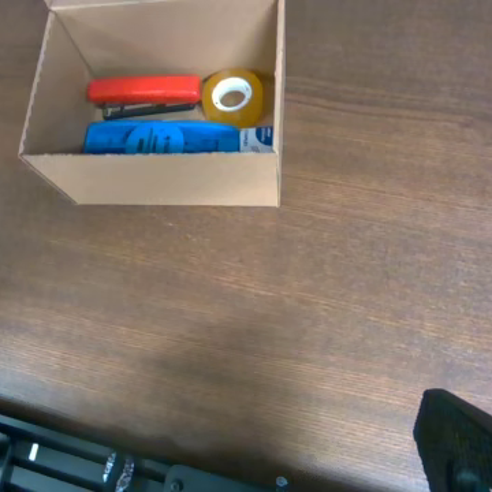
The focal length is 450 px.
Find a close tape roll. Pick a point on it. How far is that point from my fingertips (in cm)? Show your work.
Where the fingertips would meet: at (205, 407), depth ≈ 9.5 cm
Close tape roll: at (233, 96), depth ≈ 42.3 cm
Forward = object depth - fingertip depth = 42.3 - 9.5 = 32.8 cm
Right of the fingertips ≈ 2.6 cm
Down from the fingertips ≈ -17.6 cm
Total distance = √(forward² + right² + down²) = √(32.8² + 2.6² + (-17.6)²) = 37.3 cm
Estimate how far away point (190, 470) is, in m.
0.32
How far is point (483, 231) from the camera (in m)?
0.36
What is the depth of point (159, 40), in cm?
38.7
